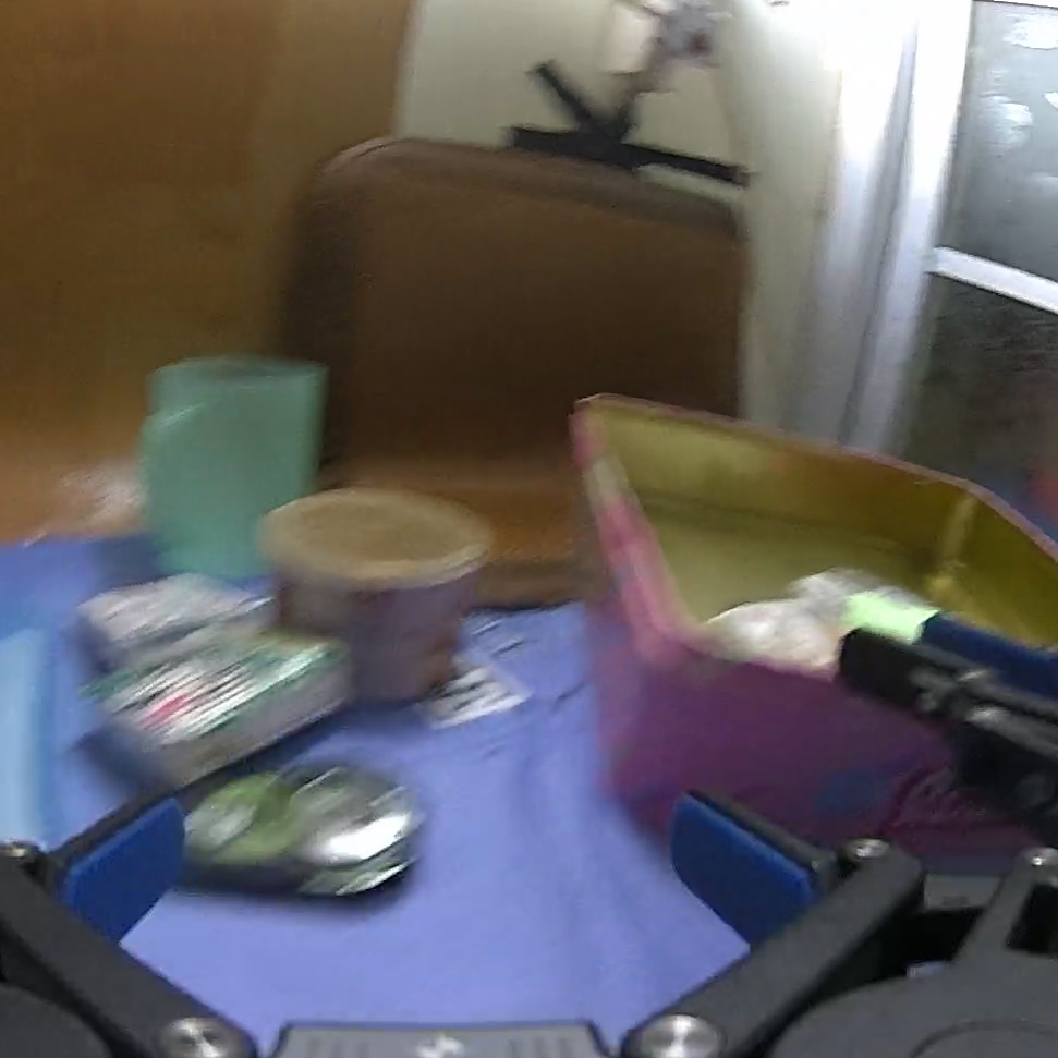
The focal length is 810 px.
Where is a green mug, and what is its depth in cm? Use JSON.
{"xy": [232, 461], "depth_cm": 36.7}
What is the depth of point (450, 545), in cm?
31.6
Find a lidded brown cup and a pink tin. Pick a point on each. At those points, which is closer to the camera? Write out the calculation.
Lidded brown cup: at (374, 611), depth ≈ 28.5 cm
Pink tin: at (733, 744), depth ≈ 23.4 cm
Comparison: 23.4 < 28.5
Answer: pink tin
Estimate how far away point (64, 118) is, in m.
0.35
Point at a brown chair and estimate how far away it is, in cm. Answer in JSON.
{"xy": [515, 328], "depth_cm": 49.6}
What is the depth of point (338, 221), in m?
0.43
